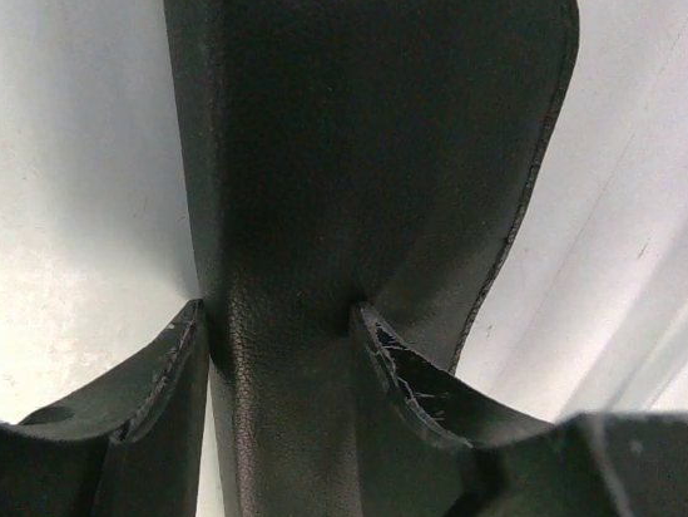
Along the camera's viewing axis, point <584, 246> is 24.4 centimeters out.
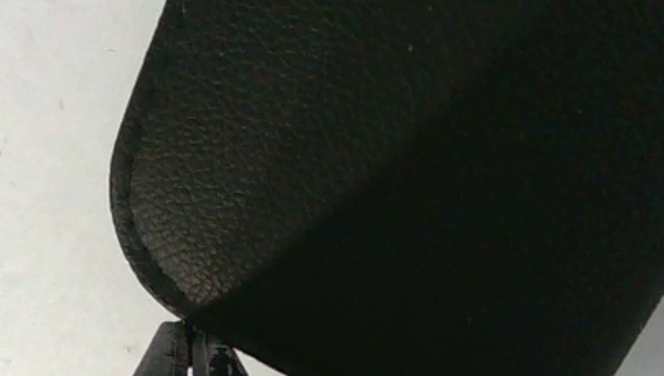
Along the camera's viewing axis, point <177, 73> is 12.7 centimeters out.
